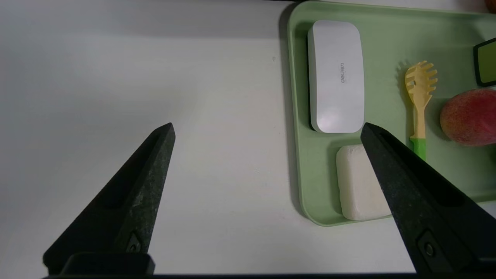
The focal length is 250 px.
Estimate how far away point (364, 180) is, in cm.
28.2
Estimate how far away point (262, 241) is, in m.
0.284
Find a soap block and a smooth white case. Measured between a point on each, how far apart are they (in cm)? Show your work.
Soap block: pixel (364, 204), depth ≈ 27.9 cm
Smooth white case: pixel (334, 45), depth ≈ 28.1 cm
Offset in the image plane ≈ 18.2 cm
Depth offset = 28.1 - 27.9 = 0.2 cm
Distance = sqrt(offset in the image plane^2 + depth offset^2) = sqrt(18.2^2 + 0.2^2) = 18.2 cm
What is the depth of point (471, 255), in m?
0.062
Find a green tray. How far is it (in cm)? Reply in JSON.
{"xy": [409, 36], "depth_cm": 34.3}
